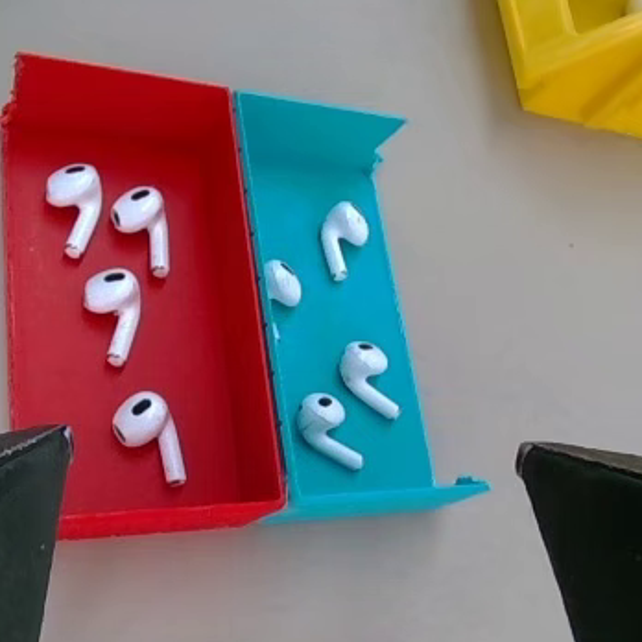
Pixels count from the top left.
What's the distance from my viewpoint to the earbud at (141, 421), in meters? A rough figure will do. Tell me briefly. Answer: The range from the camera to the earbud at (141, 421) is 0.22 m.
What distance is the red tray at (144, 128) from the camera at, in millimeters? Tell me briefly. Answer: Along the camera's viewing axis, the red tray at (144, 128) is 259 mm out.
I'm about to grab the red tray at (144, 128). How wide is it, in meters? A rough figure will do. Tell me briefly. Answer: The width across the red tray at (144, 128) works out to 0.08 m.
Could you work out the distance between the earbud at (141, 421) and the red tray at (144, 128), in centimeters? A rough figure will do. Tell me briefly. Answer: distance from the earbud at (141, 421) to the red tray at (144, 128) is roughly 11 cm
